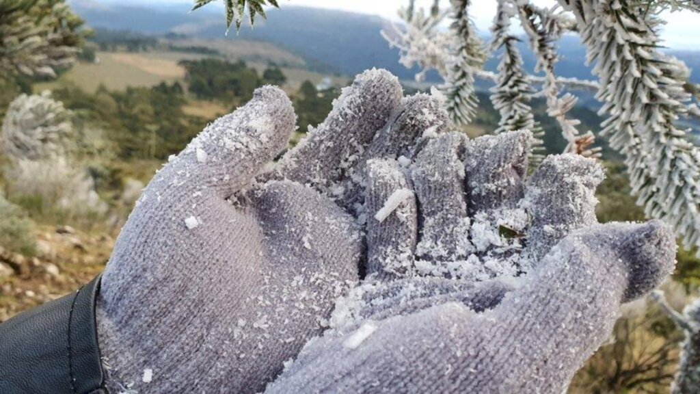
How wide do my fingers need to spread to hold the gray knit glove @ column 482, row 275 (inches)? roughly 3.8 inches
